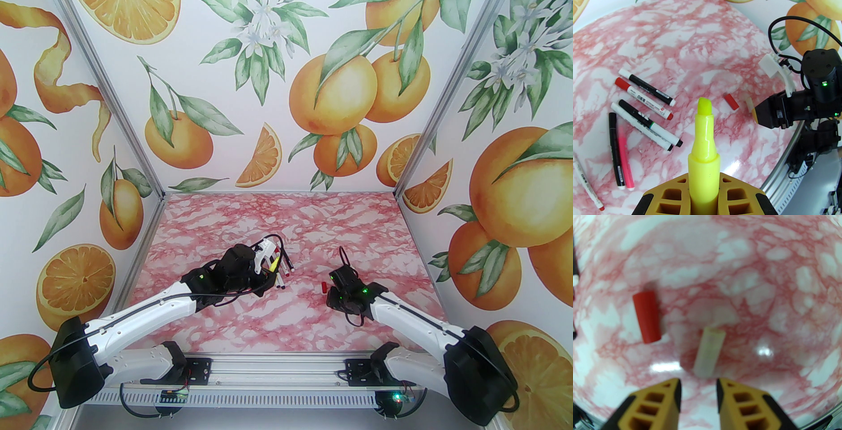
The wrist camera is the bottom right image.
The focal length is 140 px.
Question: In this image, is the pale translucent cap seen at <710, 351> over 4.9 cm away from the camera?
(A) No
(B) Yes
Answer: B

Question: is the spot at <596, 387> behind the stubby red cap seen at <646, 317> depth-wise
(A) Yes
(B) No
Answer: A

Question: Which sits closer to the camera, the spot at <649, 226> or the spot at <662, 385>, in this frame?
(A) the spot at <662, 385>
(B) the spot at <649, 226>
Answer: A

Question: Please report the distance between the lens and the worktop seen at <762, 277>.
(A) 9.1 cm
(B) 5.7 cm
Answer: A

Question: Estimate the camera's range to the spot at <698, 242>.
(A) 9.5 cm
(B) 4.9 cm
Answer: A

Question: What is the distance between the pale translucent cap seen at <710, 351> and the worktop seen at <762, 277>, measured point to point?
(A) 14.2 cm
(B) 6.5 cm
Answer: B

